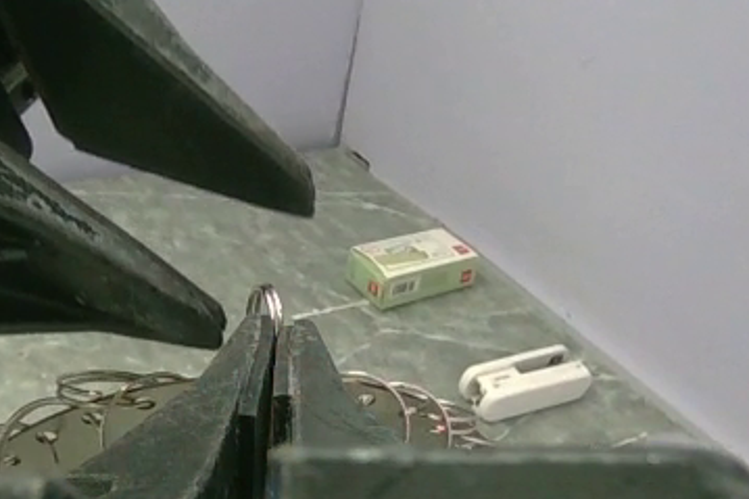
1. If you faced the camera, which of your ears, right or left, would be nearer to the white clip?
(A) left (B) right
A
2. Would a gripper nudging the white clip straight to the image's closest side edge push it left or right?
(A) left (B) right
B
